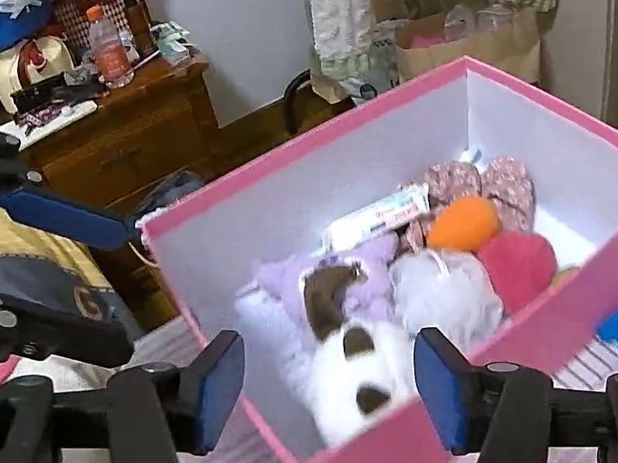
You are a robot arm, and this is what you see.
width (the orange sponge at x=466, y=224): 4.9 cm
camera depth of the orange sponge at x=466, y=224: 38.1 cm
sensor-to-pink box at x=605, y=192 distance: 36.7 cm
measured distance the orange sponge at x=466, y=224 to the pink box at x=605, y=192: 10.2 cm
